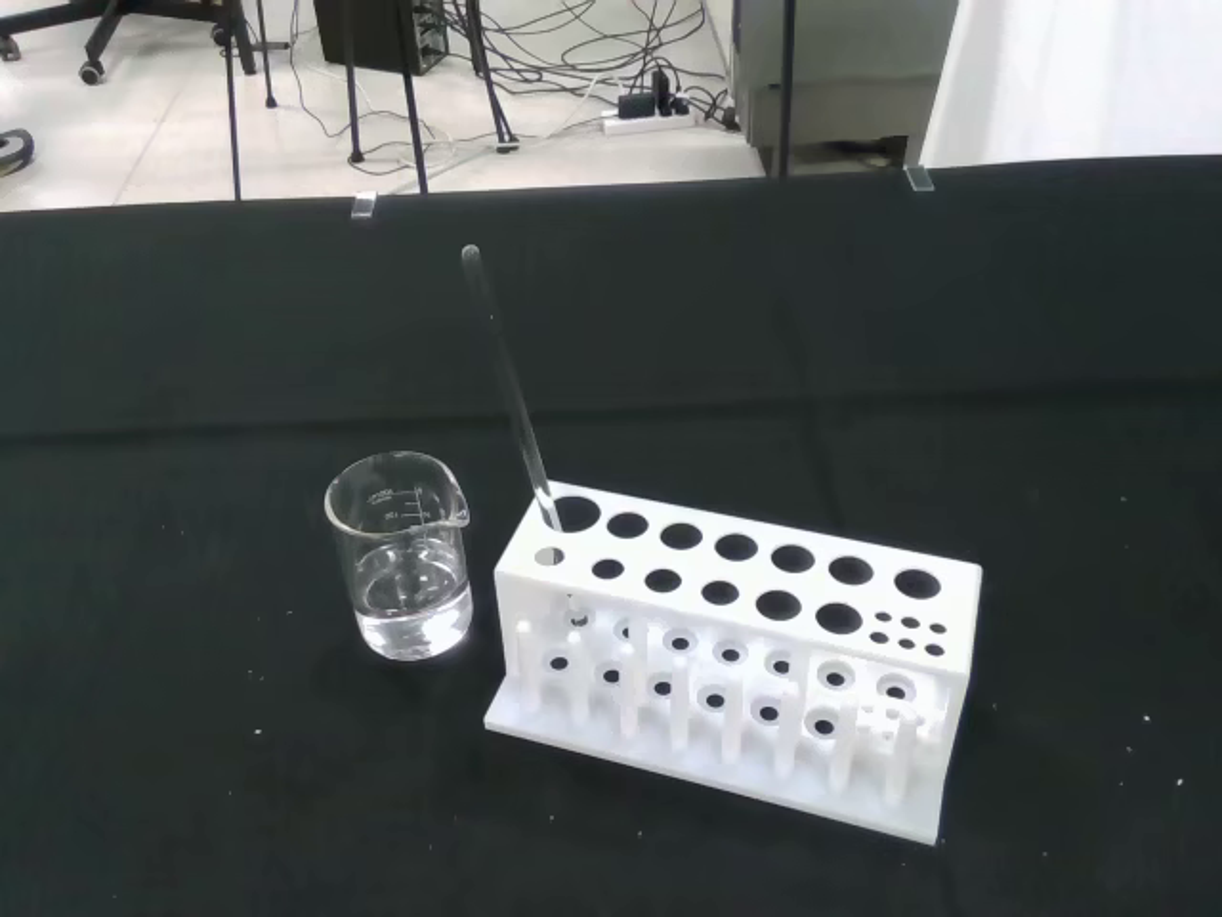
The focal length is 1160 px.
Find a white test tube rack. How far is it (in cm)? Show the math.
Pixel: (774, 663)
Opposite edges: (501, 613), (962, 706)
Size in the image = sqrt((962 - 501)^2 + (706 - 613)^2) = 470 px
Physical size ≈ 22.7 cm
Distance = focal length * physical size / size in the image = 1160 * 22.7 / 470 = 56.0 cm
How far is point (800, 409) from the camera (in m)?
0.81
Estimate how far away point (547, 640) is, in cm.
60.7
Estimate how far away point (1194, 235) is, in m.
0.96
